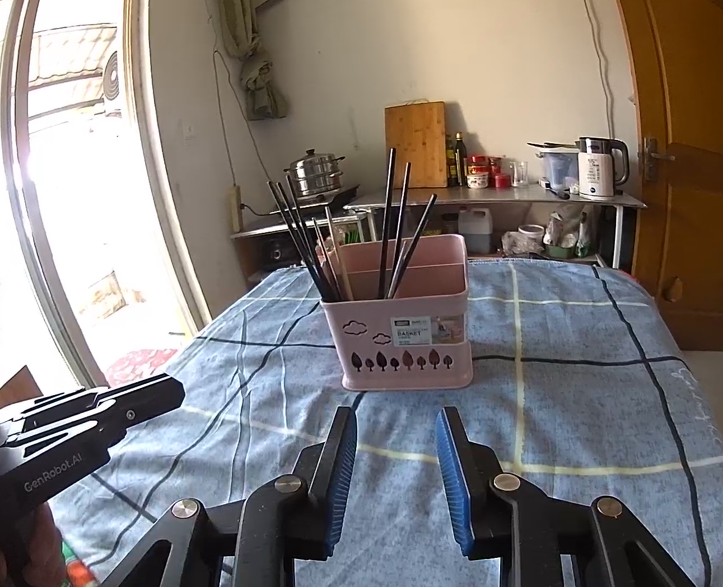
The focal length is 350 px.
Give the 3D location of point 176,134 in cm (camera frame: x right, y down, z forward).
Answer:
(-85.3, -74.2, 129.1)

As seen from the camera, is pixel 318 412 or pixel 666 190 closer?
pixel 318 412

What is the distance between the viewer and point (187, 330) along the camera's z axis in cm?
165.9

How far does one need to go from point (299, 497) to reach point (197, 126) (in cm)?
175.3

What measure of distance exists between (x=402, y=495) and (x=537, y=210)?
1.633 m

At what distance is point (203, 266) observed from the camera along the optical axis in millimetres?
1527

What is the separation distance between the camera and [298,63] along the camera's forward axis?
5.322 ft

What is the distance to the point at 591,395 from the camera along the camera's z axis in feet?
0.921

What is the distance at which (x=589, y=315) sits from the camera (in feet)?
1.350

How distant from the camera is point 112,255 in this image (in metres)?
3.145

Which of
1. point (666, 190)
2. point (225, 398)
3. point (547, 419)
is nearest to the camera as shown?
point (547, 419)

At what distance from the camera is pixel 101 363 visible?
2254 millimetres

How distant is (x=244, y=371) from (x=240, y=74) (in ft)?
5.934

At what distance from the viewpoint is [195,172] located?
1.426 metres

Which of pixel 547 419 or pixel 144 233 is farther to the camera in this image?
pixel 144 233

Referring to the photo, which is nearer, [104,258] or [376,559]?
[376,559]

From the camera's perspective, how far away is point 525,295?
50.0 cm

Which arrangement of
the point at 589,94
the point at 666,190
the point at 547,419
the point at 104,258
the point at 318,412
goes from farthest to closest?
the point at 104,258 → the point at 589,94 → the point at 666,190 → the point at 318,412 → the point at 547,419

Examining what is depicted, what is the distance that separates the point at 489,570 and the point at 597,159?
4.223ft

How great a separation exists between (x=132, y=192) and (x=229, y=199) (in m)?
0.523

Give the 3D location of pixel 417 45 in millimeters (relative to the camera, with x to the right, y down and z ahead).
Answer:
(241, -1269, 1394)

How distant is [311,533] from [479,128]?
1756 mm

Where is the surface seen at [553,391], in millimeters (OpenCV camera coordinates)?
(194, 96, 300)
